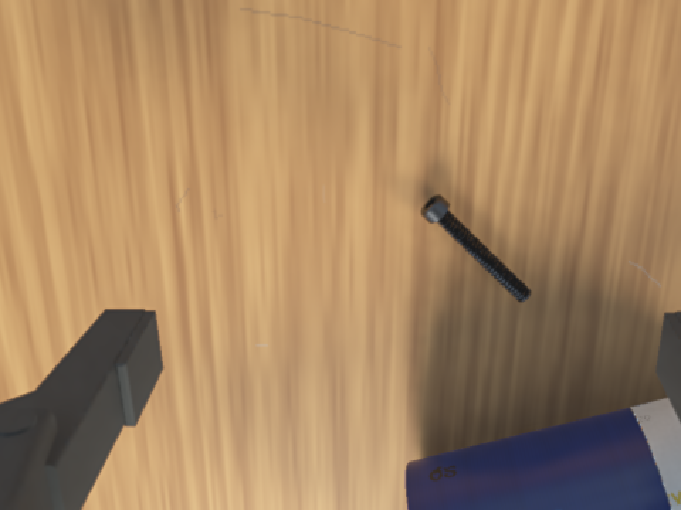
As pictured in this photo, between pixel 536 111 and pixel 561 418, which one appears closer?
pixel 536 111

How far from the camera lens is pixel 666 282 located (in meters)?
0.145

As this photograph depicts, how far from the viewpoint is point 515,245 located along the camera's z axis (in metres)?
0.143

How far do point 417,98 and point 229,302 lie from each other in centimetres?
4.8

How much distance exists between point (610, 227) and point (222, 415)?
77mm

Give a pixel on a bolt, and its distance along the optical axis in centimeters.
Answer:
(473, 245), 14.0 centimeters

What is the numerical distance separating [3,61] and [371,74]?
5.6 centimetres

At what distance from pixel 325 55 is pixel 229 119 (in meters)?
0.018

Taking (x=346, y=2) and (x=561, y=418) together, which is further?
(x=561, y=418)

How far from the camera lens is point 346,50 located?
0.131 meters

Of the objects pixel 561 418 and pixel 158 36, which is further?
pixel 561 418

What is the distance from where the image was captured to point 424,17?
129 mm

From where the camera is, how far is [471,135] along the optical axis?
13.6 cm

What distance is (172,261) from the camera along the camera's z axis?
0.482 feet

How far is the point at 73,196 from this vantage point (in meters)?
0.143

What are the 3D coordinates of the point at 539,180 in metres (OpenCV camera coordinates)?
(0.032, -0.012, 0.139)

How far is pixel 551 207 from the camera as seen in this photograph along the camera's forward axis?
0.460ft

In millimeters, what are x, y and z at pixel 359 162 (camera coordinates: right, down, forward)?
(3, -15, 138)
